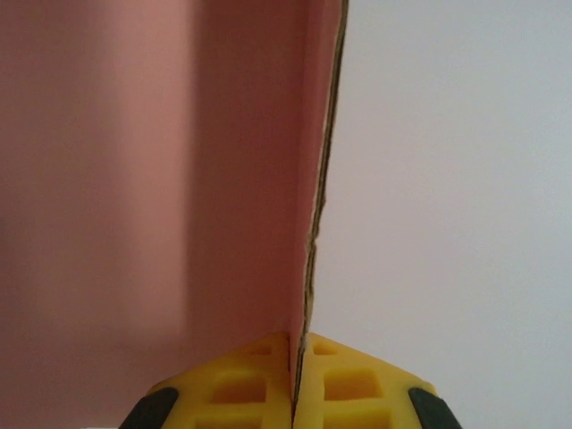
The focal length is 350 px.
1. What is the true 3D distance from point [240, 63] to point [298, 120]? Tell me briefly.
~0.021 meters
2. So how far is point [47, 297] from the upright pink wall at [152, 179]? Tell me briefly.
It comes to 0.052 meters.
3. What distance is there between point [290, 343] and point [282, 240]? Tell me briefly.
It comes to 0.031 meters.
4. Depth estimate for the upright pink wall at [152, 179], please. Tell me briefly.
The upright pink wall at [152, 179] sits about 0.099 meters away.
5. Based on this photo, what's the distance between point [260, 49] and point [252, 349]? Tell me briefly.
It's about 0.074 meters.
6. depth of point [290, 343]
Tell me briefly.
About 0.082 meters.
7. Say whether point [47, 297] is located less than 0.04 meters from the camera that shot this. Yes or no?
No
